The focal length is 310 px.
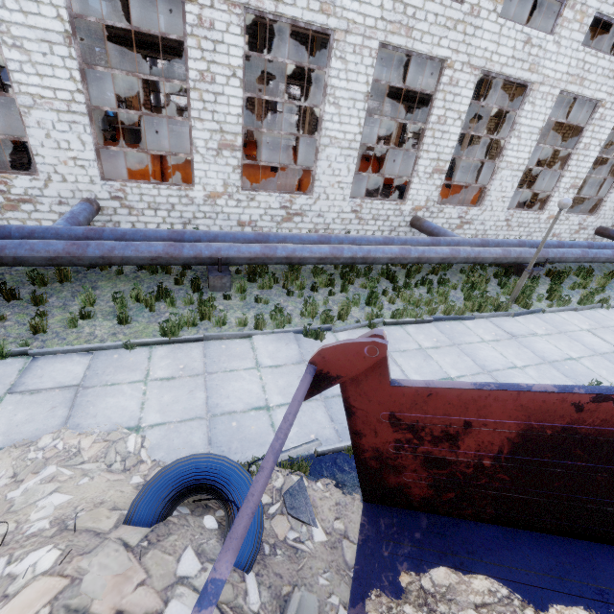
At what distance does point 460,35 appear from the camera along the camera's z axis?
11.0m

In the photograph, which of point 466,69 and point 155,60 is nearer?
point 466,69

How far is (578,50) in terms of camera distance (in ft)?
41.3

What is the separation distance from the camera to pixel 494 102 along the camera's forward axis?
1171 inches

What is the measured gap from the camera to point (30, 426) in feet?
14.6

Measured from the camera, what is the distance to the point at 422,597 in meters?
2.10

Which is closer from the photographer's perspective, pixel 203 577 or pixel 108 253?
pixel 203 577

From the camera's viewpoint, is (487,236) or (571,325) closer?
(571,325)

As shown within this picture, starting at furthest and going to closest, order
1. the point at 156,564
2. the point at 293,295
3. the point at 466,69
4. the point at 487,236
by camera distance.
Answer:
the point at 487,236 > the point at 466,69 > the point at 293,295 > the point at 156,564

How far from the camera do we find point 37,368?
535 centimetres

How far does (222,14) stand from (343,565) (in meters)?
12.8

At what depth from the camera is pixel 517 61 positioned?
39.6 ft

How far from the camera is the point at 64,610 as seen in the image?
88.9 inches

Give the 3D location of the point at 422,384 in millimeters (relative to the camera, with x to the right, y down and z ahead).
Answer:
(769, 513, 2041)

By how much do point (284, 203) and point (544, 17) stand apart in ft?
61.9

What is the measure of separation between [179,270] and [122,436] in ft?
19.0

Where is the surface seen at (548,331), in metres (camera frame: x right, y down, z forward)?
(7.07, 0.72, 9.00)

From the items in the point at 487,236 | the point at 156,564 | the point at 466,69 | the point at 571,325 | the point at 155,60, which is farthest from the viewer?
the point at 155,60

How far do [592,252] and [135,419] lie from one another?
17.1 metres

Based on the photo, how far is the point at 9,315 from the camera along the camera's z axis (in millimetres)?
6508

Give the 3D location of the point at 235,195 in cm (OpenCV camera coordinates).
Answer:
(-267, -418, 1148)

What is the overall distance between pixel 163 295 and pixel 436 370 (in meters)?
6.58

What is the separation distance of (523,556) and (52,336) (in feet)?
25.6
